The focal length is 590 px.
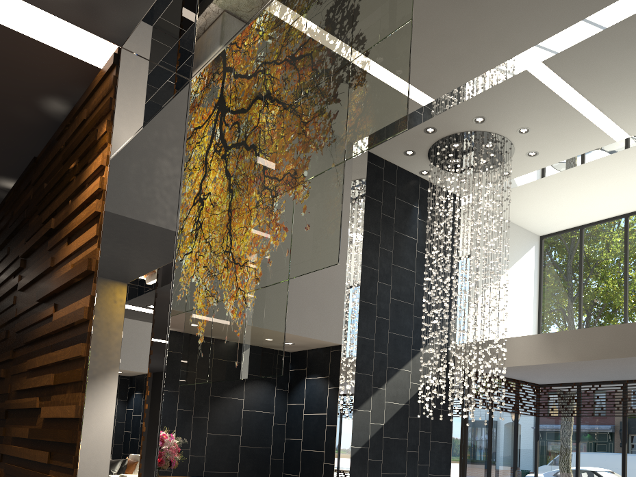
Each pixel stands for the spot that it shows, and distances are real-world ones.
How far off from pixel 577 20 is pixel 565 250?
612 cm

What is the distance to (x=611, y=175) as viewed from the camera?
396 inches

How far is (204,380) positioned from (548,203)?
8.88m

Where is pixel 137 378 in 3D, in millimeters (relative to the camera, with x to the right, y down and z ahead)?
(-719, 542, 2295)

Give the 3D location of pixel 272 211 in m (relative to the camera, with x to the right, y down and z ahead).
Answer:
(-0.29, -0.16, 3.84)

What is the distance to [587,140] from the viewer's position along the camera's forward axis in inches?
360

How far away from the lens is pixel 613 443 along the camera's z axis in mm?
10053

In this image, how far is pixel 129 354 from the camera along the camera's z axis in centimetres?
230

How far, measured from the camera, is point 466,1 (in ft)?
22.6

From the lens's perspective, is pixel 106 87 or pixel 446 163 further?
pixel 446 163

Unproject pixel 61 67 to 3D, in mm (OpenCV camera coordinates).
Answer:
(-1090, -700, 2790)

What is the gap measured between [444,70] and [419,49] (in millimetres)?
510

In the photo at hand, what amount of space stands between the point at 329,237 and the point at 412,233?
704cm

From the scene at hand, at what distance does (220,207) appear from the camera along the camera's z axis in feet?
14.6

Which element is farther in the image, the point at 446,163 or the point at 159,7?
the point at 446,163

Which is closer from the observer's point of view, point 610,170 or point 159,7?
point 159,7

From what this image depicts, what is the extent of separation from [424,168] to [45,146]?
7.57 meters

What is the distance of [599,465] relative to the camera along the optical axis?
10104 mm

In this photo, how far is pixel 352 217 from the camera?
9.36 metres

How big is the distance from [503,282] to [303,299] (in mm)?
4932

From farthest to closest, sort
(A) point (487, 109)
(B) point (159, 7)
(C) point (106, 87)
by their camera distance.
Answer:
(A) point (487, 109), (C) point (106, 87), (B) point (159, 7)

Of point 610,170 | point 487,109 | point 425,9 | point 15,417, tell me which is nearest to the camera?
point 15,417

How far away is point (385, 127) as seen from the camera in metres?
3.16
